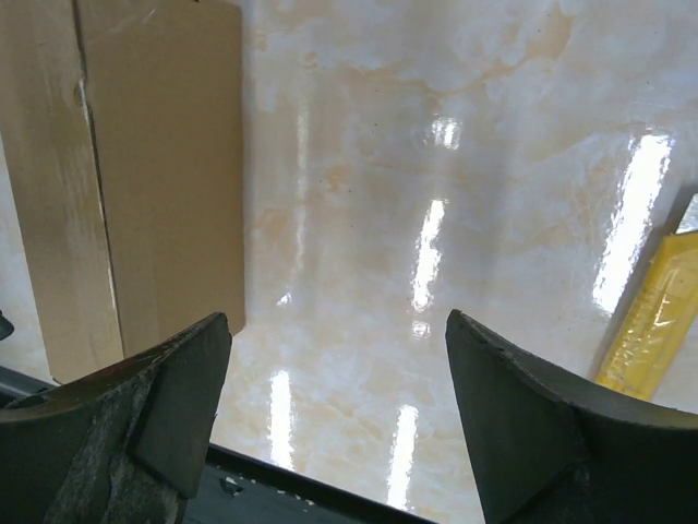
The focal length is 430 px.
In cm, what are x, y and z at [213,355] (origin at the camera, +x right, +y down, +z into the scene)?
(-4.2, 2.8, 13.2)

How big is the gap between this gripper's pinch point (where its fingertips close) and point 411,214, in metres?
0.088

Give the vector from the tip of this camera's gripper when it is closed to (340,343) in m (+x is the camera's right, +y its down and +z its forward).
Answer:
(-0.001, 0.026, 0.104)

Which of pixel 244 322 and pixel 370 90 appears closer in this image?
pixel 370 90

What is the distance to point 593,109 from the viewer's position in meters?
0.175

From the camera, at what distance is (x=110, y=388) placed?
0.084 metres

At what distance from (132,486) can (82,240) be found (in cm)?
11.9

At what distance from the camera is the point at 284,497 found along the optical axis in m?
0.307

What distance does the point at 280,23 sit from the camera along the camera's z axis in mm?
208

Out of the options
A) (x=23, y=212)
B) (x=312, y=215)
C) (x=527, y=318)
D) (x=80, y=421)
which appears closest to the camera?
(x=80, y=421)

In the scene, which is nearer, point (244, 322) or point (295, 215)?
point (295, 215)

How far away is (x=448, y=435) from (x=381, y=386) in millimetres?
47

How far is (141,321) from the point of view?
0.189 m

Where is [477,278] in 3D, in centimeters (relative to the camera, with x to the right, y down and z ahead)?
(6.4, 0.7, 21.4)

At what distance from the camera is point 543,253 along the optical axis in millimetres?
199

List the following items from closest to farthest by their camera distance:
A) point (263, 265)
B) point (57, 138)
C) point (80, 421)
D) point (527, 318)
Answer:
point (80, 421), point (57, 138), point (527, 318), point (263, 265)

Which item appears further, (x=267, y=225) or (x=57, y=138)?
(x=267, y=225)

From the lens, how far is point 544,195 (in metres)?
0.191

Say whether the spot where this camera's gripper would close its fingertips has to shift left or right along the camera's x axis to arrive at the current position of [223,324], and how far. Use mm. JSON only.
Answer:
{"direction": "left", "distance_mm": 39}

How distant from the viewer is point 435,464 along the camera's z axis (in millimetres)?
256

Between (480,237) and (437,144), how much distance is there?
4.9 cm

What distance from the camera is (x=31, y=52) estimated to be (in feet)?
0.483

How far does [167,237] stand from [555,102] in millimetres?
180

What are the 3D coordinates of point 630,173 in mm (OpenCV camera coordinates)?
(118, -39, 177)

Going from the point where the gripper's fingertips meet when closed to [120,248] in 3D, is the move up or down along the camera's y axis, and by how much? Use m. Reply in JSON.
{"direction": "up", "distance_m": 0.027}

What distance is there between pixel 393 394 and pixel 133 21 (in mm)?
219

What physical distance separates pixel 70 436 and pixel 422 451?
0.750ft
